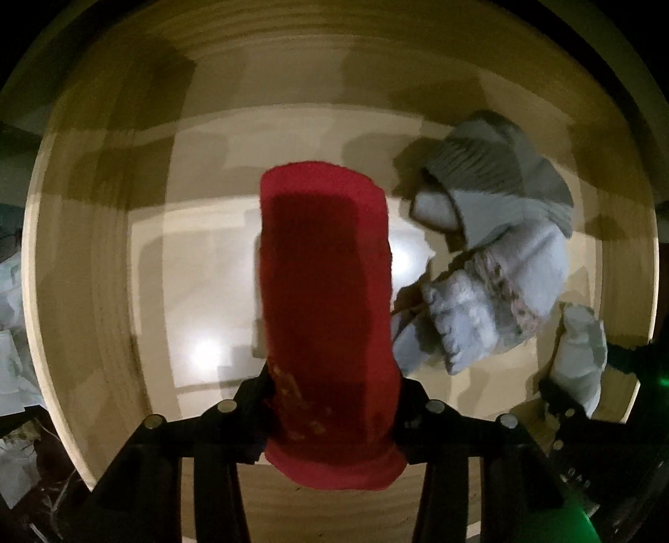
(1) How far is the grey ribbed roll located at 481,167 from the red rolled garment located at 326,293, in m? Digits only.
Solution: 0.094
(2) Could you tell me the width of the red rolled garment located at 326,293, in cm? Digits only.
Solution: 4.2
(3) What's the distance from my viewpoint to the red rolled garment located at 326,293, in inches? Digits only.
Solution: 3.0
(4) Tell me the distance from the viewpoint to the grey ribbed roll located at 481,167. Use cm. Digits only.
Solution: 9.6
